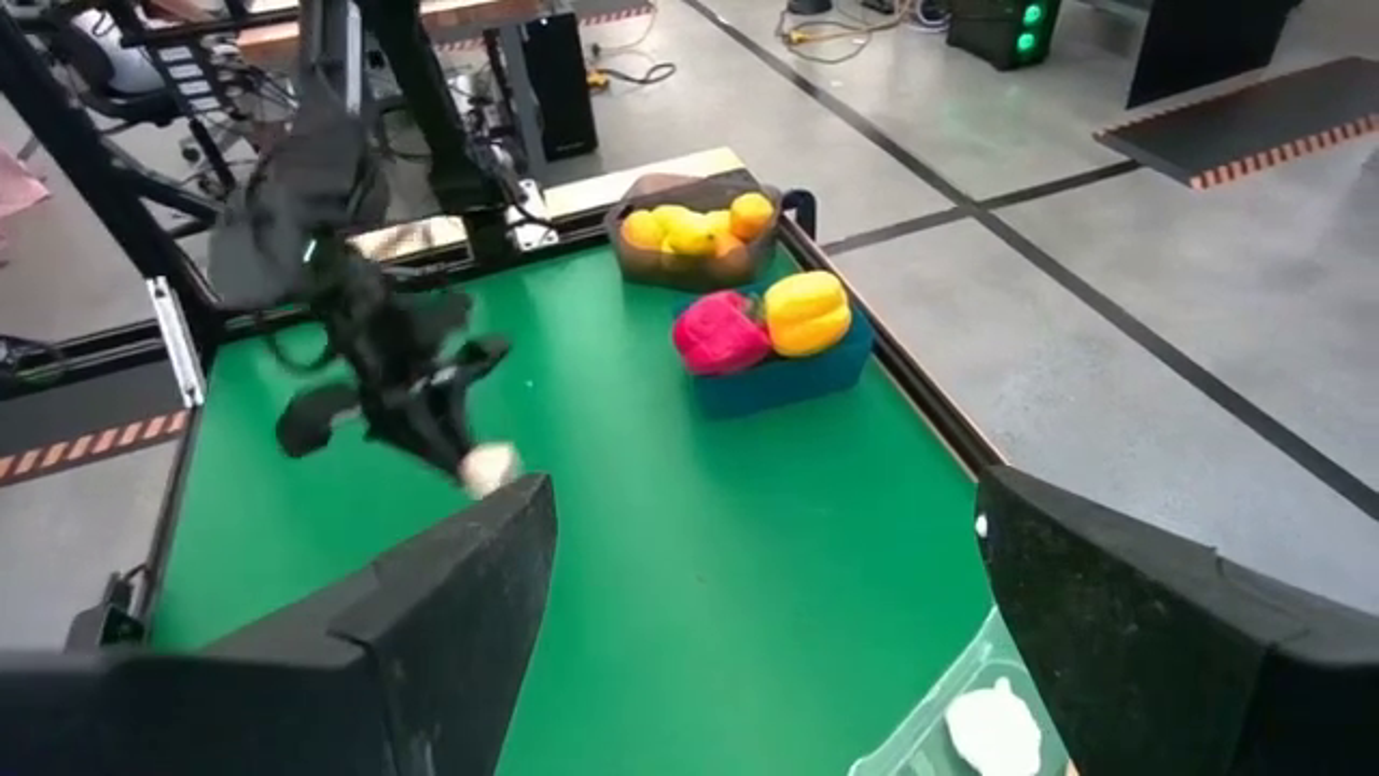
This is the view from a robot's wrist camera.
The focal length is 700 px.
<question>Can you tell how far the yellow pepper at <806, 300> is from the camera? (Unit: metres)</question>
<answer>0.647 m, roughly.</answer>
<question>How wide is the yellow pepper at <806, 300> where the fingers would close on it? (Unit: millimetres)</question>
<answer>I'd put it at 77 mm.</answer>
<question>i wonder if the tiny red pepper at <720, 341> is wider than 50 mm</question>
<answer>yes</answer>
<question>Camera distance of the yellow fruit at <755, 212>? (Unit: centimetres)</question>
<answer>I'd say 80.4 cm.</answer>
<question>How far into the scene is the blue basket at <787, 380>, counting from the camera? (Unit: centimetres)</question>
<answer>That's 69.2 cm.</answer>
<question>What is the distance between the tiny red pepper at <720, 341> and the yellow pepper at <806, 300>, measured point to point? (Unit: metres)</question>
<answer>Best guess: 0.089 m.</answer>
